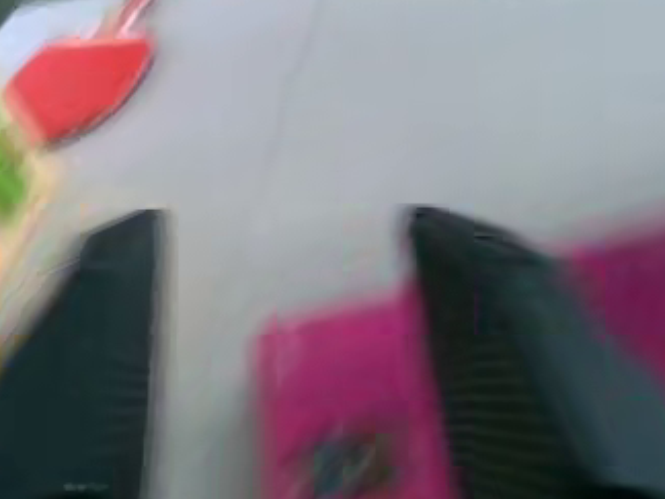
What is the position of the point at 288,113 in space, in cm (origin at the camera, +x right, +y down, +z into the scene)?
(-3.0, -9.1, 54.2)

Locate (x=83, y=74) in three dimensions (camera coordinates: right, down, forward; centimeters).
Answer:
(-20.8, -14.6, 65.0)

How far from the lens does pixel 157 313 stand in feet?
0.257

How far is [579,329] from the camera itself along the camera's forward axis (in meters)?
0.076

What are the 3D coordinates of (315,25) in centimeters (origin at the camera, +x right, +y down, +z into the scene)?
(-1.4, -17.4, 62.1)

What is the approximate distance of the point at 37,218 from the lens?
527 millimetres

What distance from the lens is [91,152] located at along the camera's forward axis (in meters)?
0.572

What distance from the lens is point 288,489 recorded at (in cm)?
31.2

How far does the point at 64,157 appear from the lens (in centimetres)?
57.7

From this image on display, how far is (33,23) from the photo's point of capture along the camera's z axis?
2.537 ft

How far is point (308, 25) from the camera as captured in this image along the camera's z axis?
24.54 inches

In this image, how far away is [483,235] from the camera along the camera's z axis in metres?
0.089
